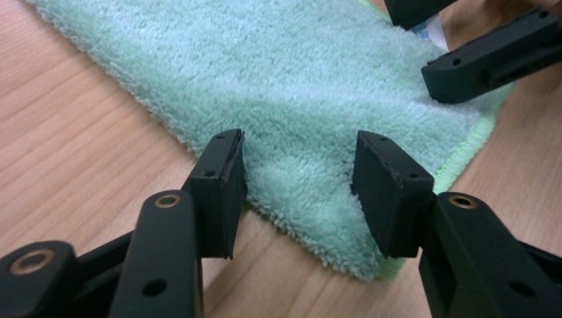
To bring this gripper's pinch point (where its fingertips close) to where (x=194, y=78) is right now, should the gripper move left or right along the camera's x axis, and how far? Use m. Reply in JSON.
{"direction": "left", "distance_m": 0.037}

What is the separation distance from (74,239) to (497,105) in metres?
0.187

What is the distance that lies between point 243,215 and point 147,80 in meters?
0.062

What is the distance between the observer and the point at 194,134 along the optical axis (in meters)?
0.103

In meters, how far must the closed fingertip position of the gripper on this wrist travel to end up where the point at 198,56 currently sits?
0.052

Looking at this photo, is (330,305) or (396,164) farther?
(330,305)

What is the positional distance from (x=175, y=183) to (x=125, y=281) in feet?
0.208

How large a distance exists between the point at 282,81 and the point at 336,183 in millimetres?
45

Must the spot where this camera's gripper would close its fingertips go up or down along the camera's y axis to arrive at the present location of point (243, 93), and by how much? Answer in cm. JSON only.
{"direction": "up", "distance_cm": 2.0}

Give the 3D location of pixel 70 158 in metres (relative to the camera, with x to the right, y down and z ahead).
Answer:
(-0.081, 0.000, 0.110)

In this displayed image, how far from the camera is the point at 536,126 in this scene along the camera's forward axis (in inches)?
5.42

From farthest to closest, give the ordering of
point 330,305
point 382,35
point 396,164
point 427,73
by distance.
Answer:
point 382,35 → point 427,73 → point 330,305 → point 396,164

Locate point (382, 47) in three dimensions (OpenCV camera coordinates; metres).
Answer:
(0.050, -0.055, 0.141)

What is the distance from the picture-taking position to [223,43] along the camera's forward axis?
0.118 meters

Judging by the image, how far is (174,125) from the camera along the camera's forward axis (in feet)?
0.351

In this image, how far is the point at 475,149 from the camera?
12.5 cm

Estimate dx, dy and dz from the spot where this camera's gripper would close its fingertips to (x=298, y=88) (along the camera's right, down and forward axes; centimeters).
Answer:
(0.2, -2.3, 0.5)

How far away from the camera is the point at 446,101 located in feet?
0.407

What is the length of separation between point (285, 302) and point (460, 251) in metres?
0.061

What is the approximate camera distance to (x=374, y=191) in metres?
0.082

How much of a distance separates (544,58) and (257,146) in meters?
0.107

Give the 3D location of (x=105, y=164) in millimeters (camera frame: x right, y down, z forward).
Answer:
(-68, 2, 110)

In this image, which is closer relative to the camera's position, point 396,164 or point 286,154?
point 396,164

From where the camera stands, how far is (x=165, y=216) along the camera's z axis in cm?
6.2

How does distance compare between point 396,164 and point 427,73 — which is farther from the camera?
point 427,73

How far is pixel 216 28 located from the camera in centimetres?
12.2

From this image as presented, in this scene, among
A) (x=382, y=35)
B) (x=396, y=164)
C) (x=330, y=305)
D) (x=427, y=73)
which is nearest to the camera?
(x=396, y=164)
